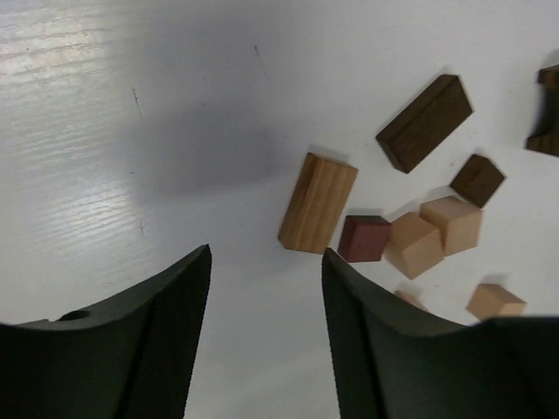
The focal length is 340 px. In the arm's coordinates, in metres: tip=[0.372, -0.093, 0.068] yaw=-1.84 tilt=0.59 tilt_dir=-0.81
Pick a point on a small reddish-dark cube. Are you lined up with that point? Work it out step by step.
Small reddish-dark cube: pixel (365, 235)
Where the gripper would land: (236, 205)
Error right in the image ≈ 0.084 m
Error up in the image ≈ -0.027 m
Image right, in the arm's axes = (cos(yaw), sin(yaw)) = (cos(-1.84), sin(-1.84)) = (-0.266, -0.964)
Image up, in the arm's axes = (-sin(yaw), cos(yaw)) = (0.964, -0.266)
Move = error right * image right + error up * image up = 0.084 * (-0.266, -0.964) + (-0.027) * (0.964, -0.266) = (-0.048, -0.074) m
Goal = tip + move = (0.372, -0.093) + (-0.048, -0.074) = (0.324, -0.167) m
Distance to move = sqrt((-0.048)^2 + (-0.074)^2) = 0.088 m
Lined up (within 0.02 m)? 0.088 >= 0.02, so no
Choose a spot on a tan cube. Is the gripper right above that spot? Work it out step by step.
Tan cube: pixel (457, 218)
Where the gripper would land: (236, 205)
Error right in the image ≈ 0.146 m
Error up in the image ≈ -0.017 m
Image right, in the arm's axes = (cos(yaw), sin(yaw)) = (cos(-1.84), sin(-1.84)) = (-0.266, -0.964)
Image up, in the arm's axes = (-sin(yaw), cos(yaw)) = (0.964, -0.266)
Move = error right * image right + error up * image up = 0.146 * (-0.266, -0.964) + (-0.017) * (0.964, -0.266) = (-0.055, -0.136) m
Goal = tip + move = (0.372, -0.093) + (-0.055, -0.136) = (0.317, -0.229) m
Distance to move = sqrt((-0.055)^2 + (-0.136)^2) = 0.147 m
Lined up (within 0.02 m)? 0.147 >= 0.02, so no
